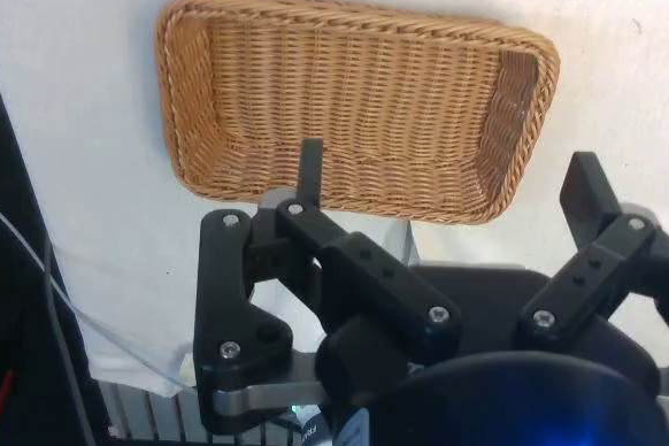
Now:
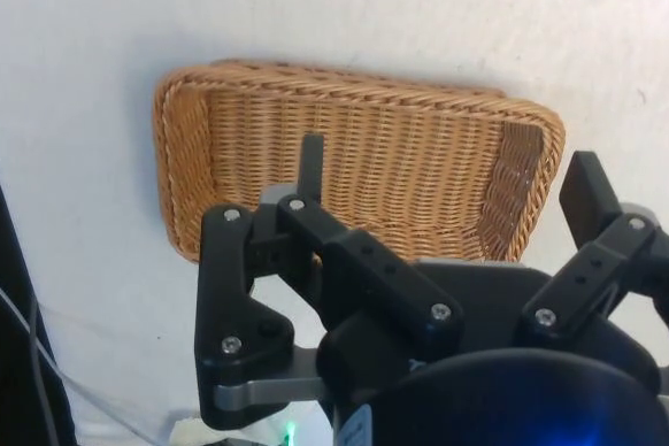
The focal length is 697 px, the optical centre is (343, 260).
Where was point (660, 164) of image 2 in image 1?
[656, 96]
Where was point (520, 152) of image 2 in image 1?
[516, 82]
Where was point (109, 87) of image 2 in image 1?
[113, 20]
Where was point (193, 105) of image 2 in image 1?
[194, 35]
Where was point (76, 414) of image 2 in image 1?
[89, 348]
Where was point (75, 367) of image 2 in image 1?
[87, 303]
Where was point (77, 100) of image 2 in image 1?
[82, 33]
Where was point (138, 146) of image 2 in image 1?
[142, 80]
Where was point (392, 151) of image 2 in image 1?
[391, 83]
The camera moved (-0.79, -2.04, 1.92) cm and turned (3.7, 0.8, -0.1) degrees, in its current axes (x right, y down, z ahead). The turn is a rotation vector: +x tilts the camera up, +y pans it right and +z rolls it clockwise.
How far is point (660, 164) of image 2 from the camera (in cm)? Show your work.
Same point in image 1: (656, 96)
Lens distortion: small
With the camera's turn undone = (656, 96) rotated by (-3.7, -0.8, 0.1) degrees = (641, 144)
Parallax in y = 144 - 164 = -20 px
Pixels from centre = 144 - 260 = -116 px
Depth = (focal length * move down - pixels from centre * move ahead) / parallax = (697 * (-2.04) - (-116) * 1.92) / (-20) = (-1421.88 - (-222.72)) / (-20) = -1199.16 / (-20) = 60.0 cm
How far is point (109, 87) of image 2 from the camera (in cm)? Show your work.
Same point in image 1: (113, 20)
Lens distortion: small
With the camera's turn undone = (113, 20) rotated by (-3.7, -0.8, 0.1) degrees = (107, 68)
Parallax in y = 68 - 87 = -19 px
Pixels from centre = 68 - 260 = -192 px
Depth = (focal length * move down - pixels from centre * move ahead) / parallax = (697 * (-2.04) - (-192) * 1.92) / (-19) = (-1421.88 - (-368.64)) / (-19) = -1053.24 / (-19) = 55.4 cm
